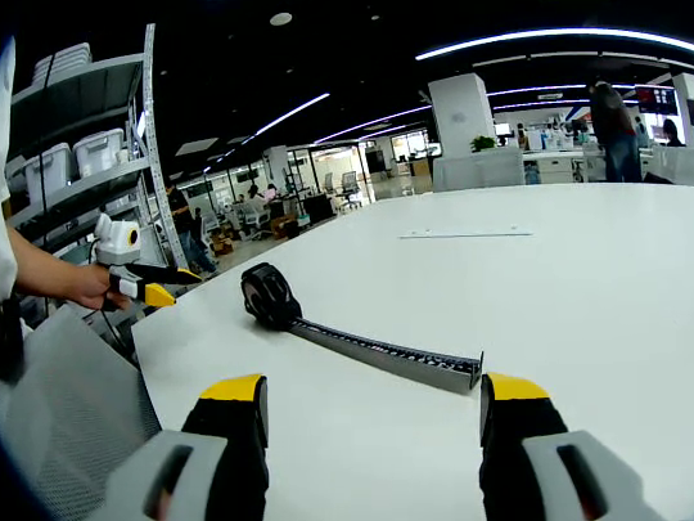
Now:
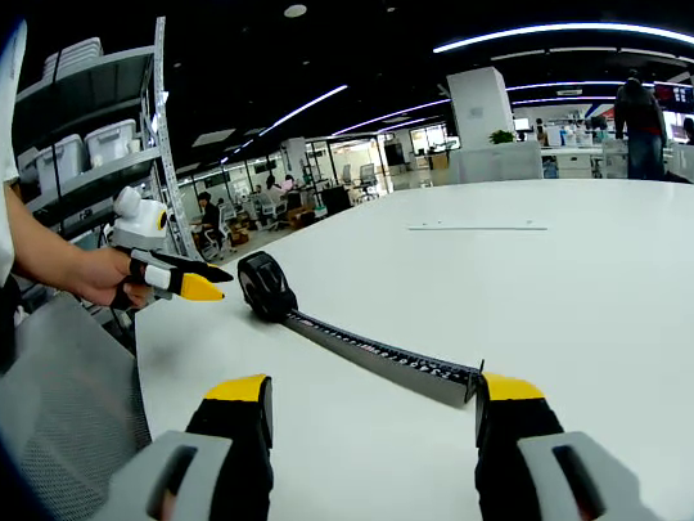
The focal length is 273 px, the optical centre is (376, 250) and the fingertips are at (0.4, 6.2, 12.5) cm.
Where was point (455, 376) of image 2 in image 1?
[459, 367]
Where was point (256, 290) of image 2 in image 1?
[262, 300]
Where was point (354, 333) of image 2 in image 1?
[362, 337]
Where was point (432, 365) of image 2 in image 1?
[438, 360]
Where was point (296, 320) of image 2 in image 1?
[303, 328]
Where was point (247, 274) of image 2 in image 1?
[253, 285]
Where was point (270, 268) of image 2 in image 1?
[275, 278]
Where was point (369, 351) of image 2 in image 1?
[378, 352]
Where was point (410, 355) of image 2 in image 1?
[417, 352]
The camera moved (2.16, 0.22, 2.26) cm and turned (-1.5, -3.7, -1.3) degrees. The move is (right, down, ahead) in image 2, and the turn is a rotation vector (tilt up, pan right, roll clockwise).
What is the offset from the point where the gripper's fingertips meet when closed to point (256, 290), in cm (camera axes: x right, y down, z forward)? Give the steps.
Same point in image 1: (262, 300)
Lens distortion: small
Without the rotation = (262, 300) rotated by (1.5, 3.7, 1.3) degrees = (282, 289)
Shift in x = 282 - 256 = 26 px
Pixels from centre = 282 - 376 = -94 px
Depth = (focal length * move right - pixels from centre * move ahead) / shift = (273 * 2.16 - (-94) * 2.26) / 26 = (589.68 - (-212.44)) / 26 = 802.12 / 26 = 30.9 cm
Right of the camera ~ -14.6 cm
Down from the camera ~ 4.9 cm
From the fingertips = (right, down, depth) - fingertips = (-14.6, 4.9, 30.9) - (0.4, 6.2, 12.5) = (-15.0, -1.3, 18.4) cm
Between the fingers? no
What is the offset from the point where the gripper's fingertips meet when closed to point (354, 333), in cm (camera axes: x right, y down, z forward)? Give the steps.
Same point in image 1: (362, 337)
Lens distortion: small
Without the rotation = (362, 337) rotated by (1.5, 3.7, 1.3) degrees = (378, 329)
Shift in x = 378 - 354 = 24 px
Pixels from centre = 378 - 376 = 2 px
Depth = (focal length * move right - pixels from centre * move ahead) / shift = (273 * 2.16 - 2 * 2.26) / 24 = (589.68 - 4.52) / 24 = 585.16 / 24 = 24.4 cm
Right of the camera ~ -2.1 cm
Down from the camera ~ 7.7 cm
From the fingertips = (right, down, depth) - fingertips = (-2.1, 7.7, 24.4) - (0.4, 6.2, 12.5) = (-2.5, 1.5, 11.9) cm
Between the fingers? no
